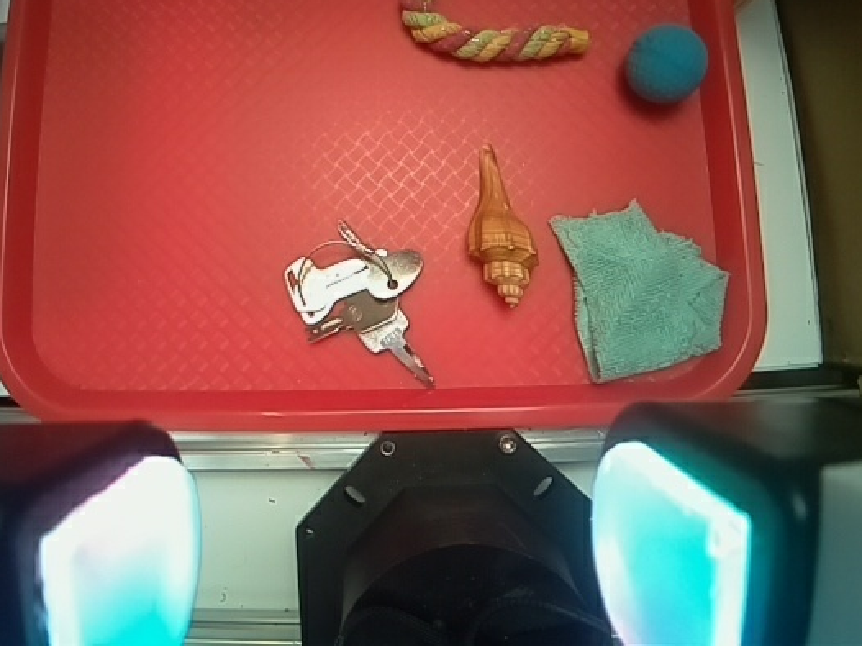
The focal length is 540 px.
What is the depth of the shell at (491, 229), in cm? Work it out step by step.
Physical span: about 2.8 cm
Endpoints: (467, 241), (518, 218)
Span in the image = sqrt((518 - 467)^2 + (241 - 218)^2) = 56 px
Depth = focal length * physical span / span in the image = 540 * 2.8 / 56 = 27.0 cm
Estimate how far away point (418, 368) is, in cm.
29.2
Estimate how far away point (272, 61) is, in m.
0.310
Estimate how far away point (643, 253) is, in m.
0.282
